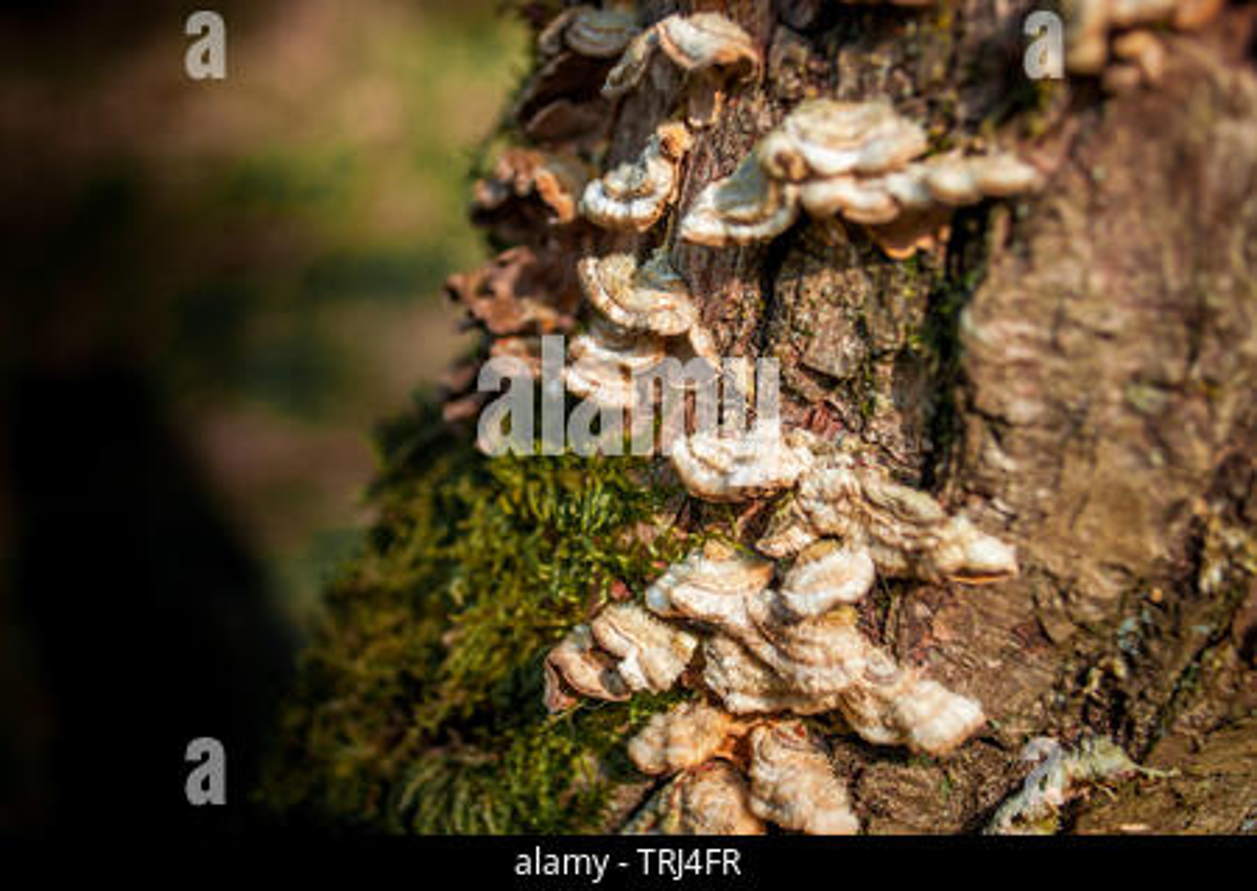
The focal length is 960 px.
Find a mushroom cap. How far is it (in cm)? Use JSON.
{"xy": [839, 141], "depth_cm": 15.3}
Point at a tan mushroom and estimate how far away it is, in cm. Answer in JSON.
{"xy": [741, 462], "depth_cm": 17.9}
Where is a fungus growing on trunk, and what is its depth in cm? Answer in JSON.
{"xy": [638, 294], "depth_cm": 19.3}
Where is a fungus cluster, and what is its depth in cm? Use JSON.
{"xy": [786, 635], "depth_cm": 17.5}
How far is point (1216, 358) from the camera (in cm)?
14.6
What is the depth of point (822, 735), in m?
0.189
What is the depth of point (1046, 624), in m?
0.172
